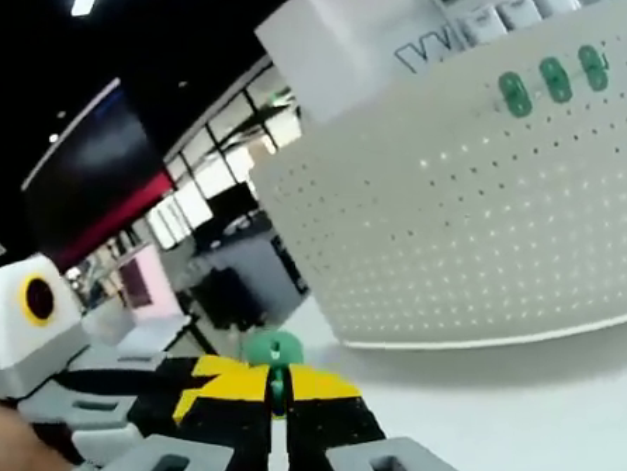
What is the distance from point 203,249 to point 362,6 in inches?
114.11

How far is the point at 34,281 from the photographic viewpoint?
0.331ft

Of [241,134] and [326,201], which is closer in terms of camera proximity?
[326,201]

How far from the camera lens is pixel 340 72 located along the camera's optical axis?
240.7 centimetres

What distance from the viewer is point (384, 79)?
245.7cm

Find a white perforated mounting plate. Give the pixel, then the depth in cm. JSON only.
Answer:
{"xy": [498, 231], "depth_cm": 29.6}

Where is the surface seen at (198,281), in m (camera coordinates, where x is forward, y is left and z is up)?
(2.714, 1.100, -0.458)

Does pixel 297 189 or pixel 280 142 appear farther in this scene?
pixel 280 142

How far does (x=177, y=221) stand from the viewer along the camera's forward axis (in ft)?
16.632

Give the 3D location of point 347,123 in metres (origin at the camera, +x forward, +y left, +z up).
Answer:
(0.335, -0.043, 0.132)

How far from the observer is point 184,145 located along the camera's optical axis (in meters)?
4.877

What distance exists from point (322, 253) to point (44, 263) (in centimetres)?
38.6

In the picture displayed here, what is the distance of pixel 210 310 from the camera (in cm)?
264.0

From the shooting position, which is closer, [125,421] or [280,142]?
[125,421]

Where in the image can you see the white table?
(582, 414)

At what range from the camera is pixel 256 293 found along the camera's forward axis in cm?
263.2

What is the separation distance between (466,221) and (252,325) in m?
2.574

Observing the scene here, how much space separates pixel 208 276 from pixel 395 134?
2.628 meters

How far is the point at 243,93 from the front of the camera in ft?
12.575
